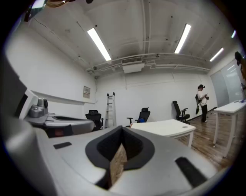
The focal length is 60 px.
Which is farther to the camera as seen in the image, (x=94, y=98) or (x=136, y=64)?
(x=94, y=98)

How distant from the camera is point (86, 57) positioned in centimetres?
195.1

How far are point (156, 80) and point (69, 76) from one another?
12.396 ft

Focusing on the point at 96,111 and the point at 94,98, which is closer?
the point at 96,111

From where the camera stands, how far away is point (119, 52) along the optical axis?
7.062ft

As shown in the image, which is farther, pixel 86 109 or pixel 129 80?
pixel 129 80

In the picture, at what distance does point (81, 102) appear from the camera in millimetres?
2232

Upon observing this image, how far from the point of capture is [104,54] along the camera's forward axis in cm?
162.6

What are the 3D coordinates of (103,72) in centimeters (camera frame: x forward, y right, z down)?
(313.6, -107.7, -144.4)

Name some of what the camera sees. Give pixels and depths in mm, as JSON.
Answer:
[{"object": "table", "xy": [164, 127], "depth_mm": 629}]

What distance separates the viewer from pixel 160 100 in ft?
7.676

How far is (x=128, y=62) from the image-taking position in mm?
2151

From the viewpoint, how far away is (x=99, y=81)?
10.763 ft

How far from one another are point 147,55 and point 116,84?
82.31 inches

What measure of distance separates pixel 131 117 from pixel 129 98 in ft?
2.857

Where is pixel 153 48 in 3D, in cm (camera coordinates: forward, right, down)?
(199.2, 143.4, -220.4)

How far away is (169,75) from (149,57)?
1393 millimetres

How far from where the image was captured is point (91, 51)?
174.1cm
